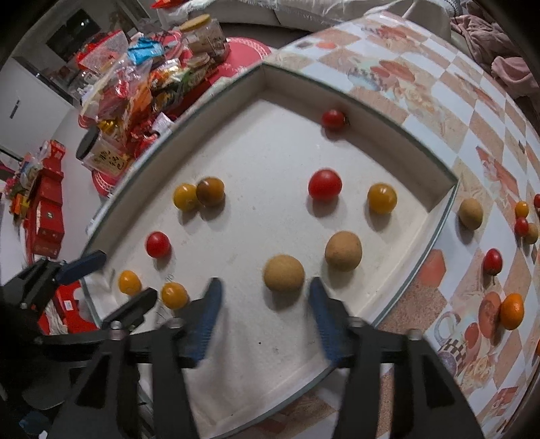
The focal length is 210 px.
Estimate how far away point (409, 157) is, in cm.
12.8
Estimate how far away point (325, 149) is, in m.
0.16
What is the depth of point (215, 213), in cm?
16.3
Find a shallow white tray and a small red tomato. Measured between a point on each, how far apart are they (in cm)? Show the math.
Shallow white tray: at (257, 136), depth ≈ 17.5 cm
Small red tomato: at (325, 185), depth ≈ 13.1 cm
Difference across the image ≈ 7.2 cm
Depth difference = 17.5 - 13.1 = 4.4 cm
Total distance = √(difference across the image² + depth difference²) = √(7.2² + 4.4²) = 8.4 cm
